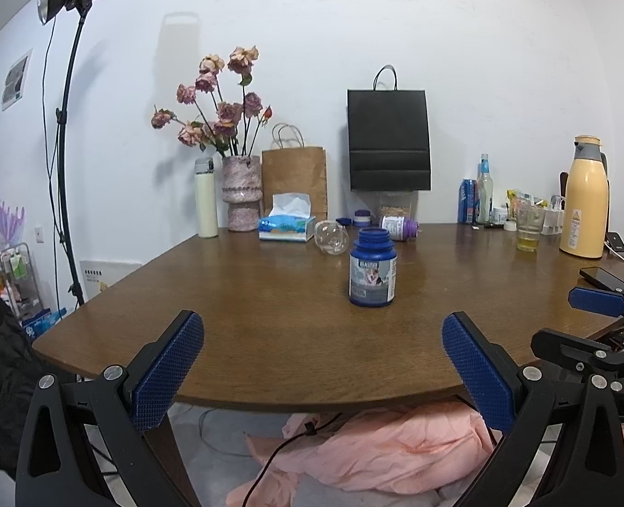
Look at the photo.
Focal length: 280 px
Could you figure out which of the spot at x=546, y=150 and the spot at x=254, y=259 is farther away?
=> the spot at x=546, y=150
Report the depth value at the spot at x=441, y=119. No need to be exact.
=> approx. 34 in
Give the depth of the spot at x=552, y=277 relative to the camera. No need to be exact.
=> approx. 16 in
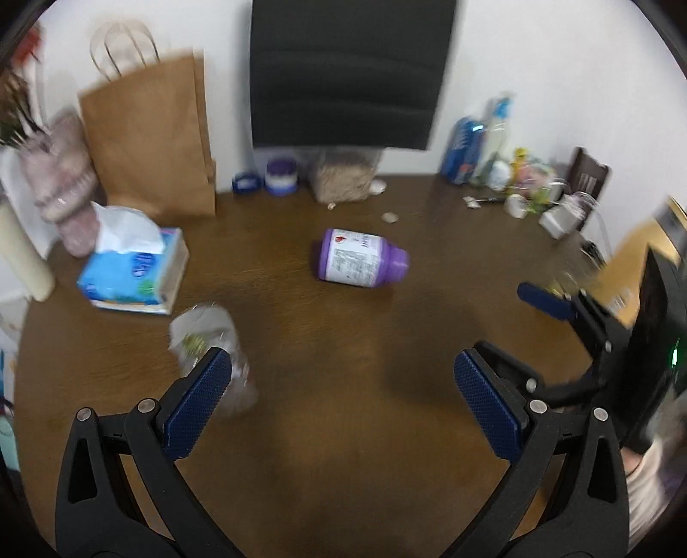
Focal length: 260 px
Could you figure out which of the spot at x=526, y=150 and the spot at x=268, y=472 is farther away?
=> the spot at x=526, y=150
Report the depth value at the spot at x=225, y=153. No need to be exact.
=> approx. 15 in
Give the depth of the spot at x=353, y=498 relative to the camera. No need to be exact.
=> approx. 7 in
